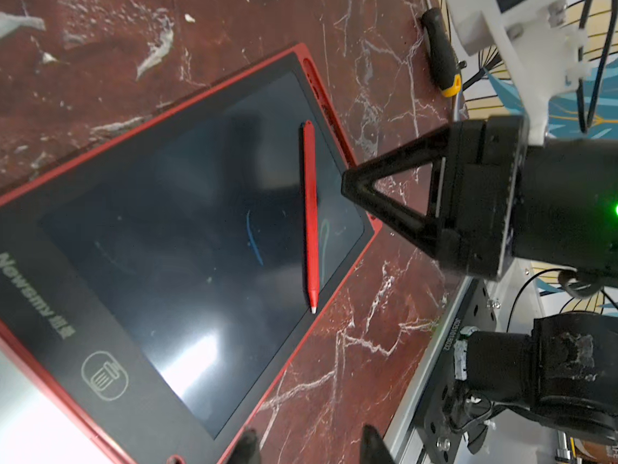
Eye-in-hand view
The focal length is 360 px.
tool-frame move to the red stylus at [307, 126] (m) = left: 0.000, up: 0.038, forward: 0.189
the screwdriver at [445, 68] z distance from camera (m) = 0.394
jaw alignment to the screwdriver at [445, 68] (m) = right: 0.149, up: 0.062
